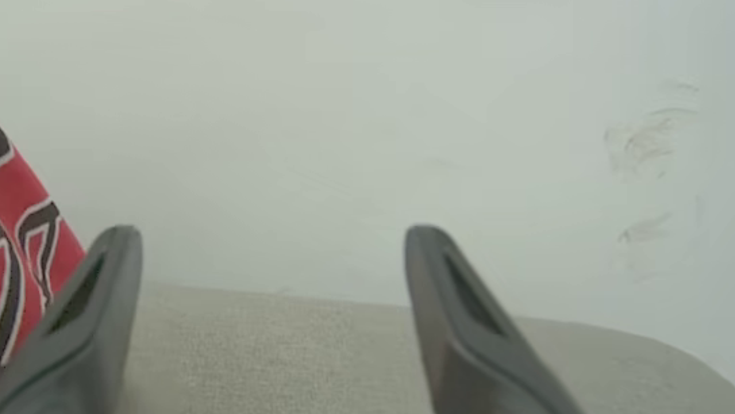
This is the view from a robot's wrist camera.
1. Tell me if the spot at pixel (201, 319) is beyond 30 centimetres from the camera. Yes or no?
yes
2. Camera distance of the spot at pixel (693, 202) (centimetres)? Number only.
71.2
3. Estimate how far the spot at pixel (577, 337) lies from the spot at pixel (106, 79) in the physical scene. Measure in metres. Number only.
0.468
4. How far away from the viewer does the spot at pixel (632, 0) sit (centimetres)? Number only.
63.8
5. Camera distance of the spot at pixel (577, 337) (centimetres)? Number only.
53.5
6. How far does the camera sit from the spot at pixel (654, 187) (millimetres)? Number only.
701
